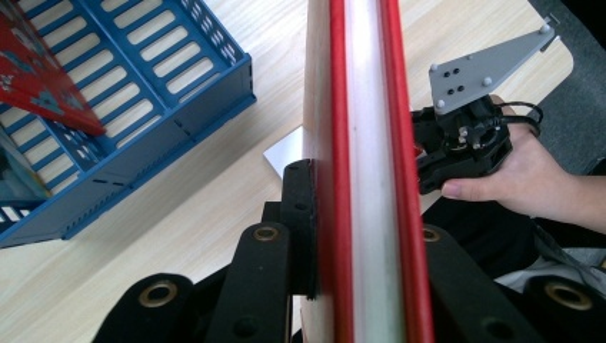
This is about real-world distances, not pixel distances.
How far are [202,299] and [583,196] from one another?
35.2 cm

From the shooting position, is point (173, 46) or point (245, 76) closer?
point (245, 76)

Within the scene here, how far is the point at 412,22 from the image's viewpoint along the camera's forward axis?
0.398m

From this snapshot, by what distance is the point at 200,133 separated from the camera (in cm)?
34.4

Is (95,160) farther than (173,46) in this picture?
No

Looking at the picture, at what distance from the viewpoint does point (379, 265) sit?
2.21 inches

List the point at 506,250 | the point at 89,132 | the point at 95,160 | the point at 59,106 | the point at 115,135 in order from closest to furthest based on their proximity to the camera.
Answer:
the point at 59,106 < the point at 95,160 < the point at 89,132 < the point at 115,135 < the point at 506,250

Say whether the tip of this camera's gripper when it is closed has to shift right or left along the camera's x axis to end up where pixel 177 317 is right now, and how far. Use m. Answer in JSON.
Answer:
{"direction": "left", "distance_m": 0.032}

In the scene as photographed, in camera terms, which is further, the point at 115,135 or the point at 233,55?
the point at 115,135

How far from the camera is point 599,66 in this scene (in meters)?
1.076

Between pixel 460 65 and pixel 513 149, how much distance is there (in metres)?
0.094

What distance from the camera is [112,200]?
1.068ft

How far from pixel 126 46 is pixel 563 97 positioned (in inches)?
51.31

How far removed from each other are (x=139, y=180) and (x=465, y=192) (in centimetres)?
32.3

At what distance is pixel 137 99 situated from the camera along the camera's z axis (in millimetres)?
341

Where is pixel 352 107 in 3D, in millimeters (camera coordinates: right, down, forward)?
(10, -13, 62)

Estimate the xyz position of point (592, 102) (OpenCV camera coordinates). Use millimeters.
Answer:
(997, -239, 1059)

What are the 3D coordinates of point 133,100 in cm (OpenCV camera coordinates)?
(-18.6, -7.8, 34.0)

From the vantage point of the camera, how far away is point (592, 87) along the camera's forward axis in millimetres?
1064

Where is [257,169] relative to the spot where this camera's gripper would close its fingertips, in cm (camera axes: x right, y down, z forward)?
(-6.0, -1.0, 23.9)

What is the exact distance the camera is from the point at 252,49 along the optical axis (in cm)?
36.8

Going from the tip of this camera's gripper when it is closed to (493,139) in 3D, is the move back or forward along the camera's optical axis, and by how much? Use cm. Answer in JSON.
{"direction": "forward", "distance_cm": 13.5}

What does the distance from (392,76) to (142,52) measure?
36.9cm

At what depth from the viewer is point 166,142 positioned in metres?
0.297

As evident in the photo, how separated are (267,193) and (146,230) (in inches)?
5.32

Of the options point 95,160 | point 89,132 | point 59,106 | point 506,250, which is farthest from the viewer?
point 506,250

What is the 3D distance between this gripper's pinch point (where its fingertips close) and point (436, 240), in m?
0.046
